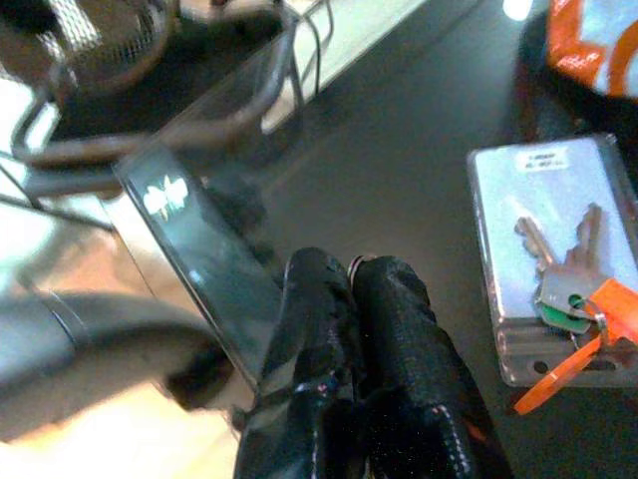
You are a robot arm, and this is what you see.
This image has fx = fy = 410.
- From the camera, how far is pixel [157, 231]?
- 9.3 in.
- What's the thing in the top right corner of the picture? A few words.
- Part of an orange and white object
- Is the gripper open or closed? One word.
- Closed
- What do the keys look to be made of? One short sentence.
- They look like they're made of metal.
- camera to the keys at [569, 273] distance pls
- 6.1 in.
